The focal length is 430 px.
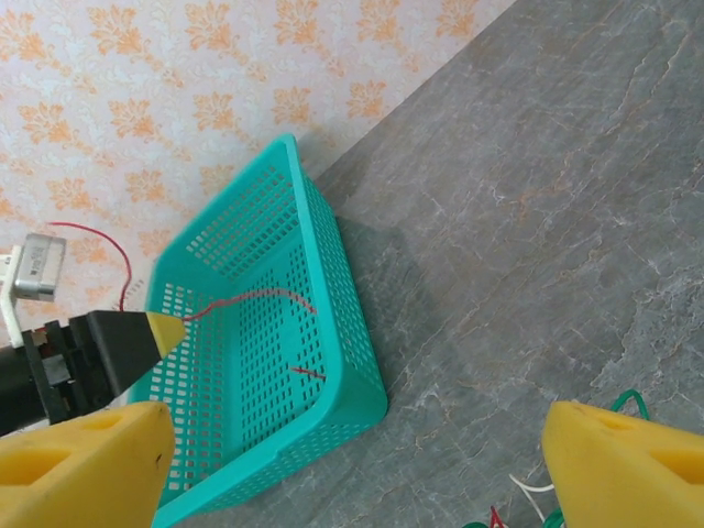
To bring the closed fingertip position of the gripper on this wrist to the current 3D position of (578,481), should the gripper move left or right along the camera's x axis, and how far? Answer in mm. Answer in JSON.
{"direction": "right", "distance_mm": 42}

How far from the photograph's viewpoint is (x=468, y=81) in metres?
0.486

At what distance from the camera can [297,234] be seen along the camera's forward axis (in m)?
0.554

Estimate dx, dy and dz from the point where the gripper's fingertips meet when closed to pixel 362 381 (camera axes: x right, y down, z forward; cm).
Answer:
(0.4, 5.1, 21.3)

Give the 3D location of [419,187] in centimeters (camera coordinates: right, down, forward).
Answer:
(6.6, -7.7, 45.3)

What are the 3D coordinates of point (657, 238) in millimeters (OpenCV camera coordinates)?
(195, -14, 276)

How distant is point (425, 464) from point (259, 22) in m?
0.463

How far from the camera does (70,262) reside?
0.619 meters

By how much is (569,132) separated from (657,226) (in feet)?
0.393

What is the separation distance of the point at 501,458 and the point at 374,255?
230mm

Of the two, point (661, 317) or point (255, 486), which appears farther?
point (255, 486)

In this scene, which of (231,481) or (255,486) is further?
(255,486)

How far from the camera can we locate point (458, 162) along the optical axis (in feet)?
1.420

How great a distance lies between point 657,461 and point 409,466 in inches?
10.80

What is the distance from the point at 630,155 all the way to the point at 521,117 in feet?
0.384

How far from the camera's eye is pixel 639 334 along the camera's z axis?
0.257 m

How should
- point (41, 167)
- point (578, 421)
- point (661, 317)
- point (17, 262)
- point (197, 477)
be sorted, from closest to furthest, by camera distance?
point (578, 421) < point (661, 317) < point (17, 262) < point (197, 477) < point (41, 167)

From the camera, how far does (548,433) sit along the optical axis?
93 millimetres

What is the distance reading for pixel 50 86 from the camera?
465 millimetres

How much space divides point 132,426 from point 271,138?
519 millimetres

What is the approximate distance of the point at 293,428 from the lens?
25.9cm

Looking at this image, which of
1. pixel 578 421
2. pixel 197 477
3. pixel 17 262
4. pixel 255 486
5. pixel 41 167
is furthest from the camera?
pixel 41 167

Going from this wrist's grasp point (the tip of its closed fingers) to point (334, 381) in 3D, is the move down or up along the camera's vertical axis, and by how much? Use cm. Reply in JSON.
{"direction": "down", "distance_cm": 3.6}

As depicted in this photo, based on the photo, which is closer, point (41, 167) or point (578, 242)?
point (578, 242)

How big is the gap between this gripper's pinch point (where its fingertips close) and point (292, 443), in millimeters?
183

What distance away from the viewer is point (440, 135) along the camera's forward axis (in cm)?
47.2

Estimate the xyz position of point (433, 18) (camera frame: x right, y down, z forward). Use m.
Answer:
(0.091, -0.283, 0.499)
